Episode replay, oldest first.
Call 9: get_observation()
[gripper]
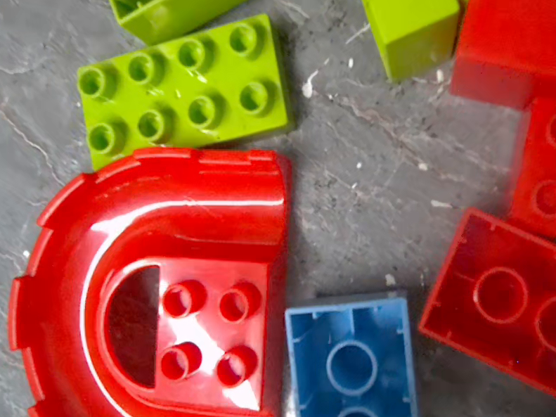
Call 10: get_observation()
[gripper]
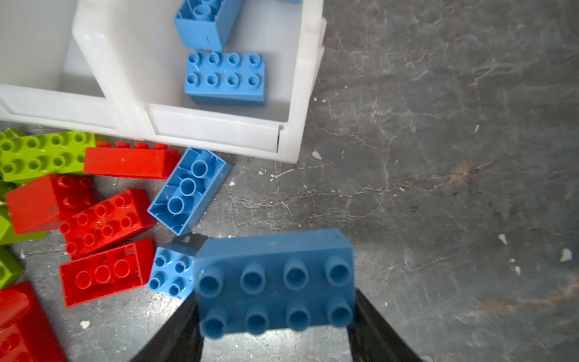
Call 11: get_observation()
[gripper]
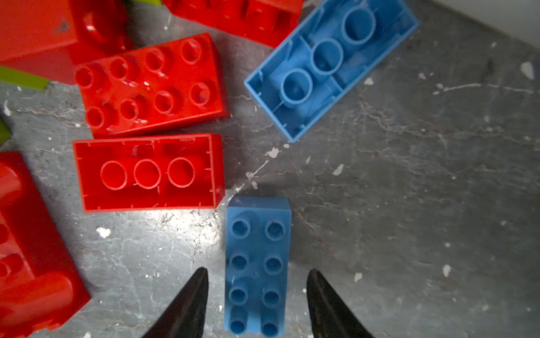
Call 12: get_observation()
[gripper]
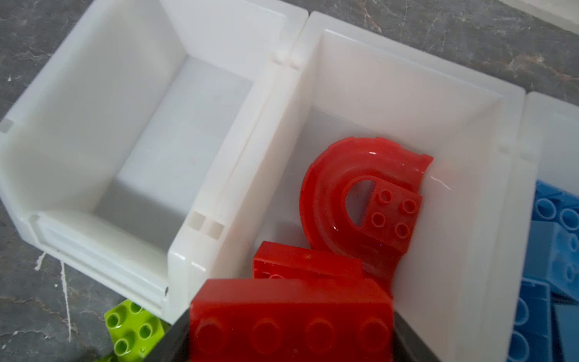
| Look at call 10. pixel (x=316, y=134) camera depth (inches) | 6.9 |
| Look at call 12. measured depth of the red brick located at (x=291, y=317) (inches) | 2.6 |
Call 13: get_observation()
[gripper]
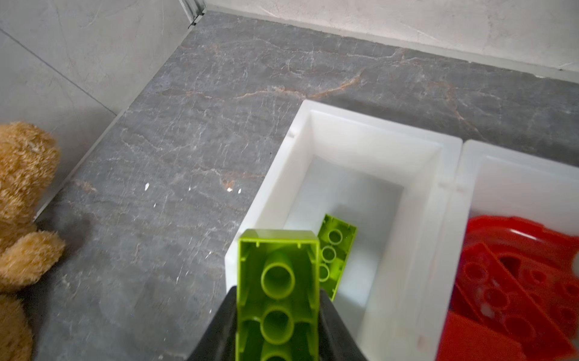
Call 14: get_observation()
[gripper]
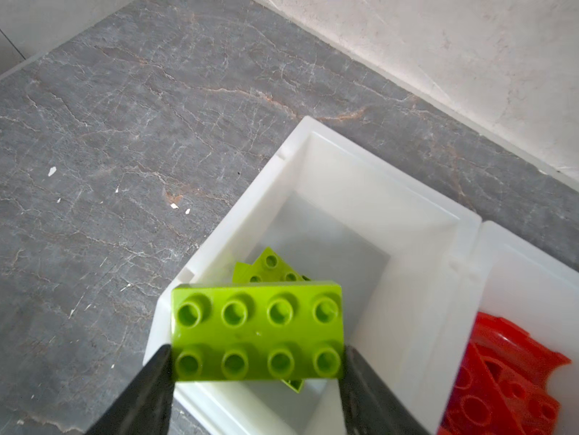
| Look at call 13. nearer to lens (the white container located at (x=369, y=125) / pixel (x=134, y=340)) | white container located at (x=369, y=125) |
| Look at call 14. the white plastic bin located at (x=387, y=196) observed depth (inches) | 6.7 |
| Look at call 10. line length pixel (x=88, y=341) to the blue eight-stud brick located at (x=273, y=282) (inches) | 8.6 |
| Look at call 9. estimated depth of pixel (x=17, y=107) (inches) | 7.1 |
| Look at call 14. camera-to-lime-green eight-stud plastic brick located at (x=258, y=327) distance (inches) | 3.0 |
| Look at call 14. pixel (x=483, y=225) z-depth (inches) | 6.0 |
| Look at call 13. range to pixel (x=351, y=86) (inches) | 10.8 |
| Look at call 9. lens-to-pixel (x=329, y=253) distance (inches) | 5.7 |
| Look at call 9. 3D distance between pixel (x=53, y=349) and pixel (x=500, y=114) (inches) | 5.8 |
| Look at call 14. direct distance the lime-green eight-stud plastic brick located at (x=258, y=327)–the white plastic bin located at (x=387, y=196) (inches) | 5.0 |
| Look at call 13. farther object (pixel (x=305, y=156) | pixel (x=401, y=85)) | pixel (x=401, y=85) |
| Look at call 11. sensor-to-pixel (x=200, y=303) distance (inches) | 3.5 |
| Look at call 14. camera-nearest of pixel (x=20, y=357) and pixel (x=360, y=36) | pixel (x=20, y=357) |
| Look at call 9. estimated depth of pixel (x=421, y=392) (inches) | 5.3 |
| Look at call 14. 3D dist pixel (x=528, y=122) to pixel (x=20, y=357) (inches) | 19.3 |
